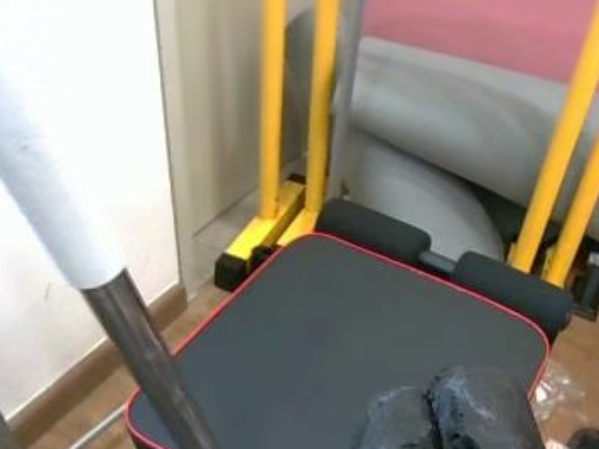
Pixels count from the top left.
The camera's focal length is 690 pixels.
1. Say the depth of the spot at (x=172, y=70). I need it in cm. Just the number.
103.9
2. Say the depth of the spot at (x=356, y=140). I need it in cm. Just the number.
124.7
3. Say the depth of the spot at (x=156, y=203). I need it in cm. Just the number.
113.2
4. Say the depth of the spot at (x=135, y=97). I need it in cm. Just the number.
100.8
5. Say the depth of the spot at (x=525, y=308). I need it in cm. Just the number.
62.7
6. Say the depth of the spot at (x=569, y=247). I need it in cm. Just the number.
121.1
